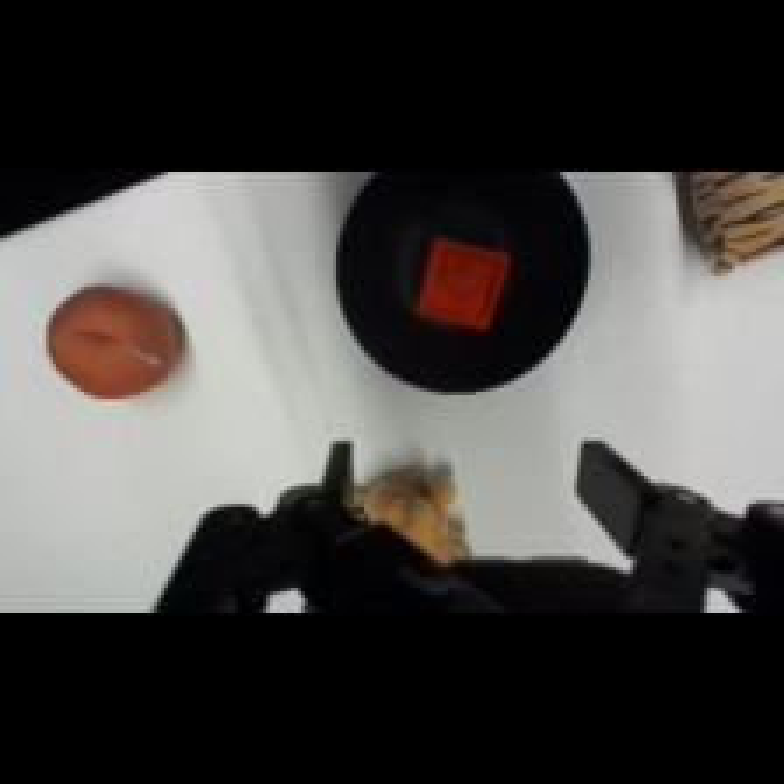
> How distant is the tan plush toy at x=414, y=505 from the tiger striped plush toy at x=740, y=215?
approx. 0.306 meters
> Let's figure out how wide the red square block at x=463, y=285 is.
approx. 0.054 meters
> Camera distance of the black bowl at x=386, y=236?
approx. 0.340 meters
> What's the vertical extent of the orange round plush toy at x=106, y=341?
approx. 0.076 meters
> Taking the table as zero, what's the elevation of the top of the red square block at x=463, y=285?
approx. 0.053 meters
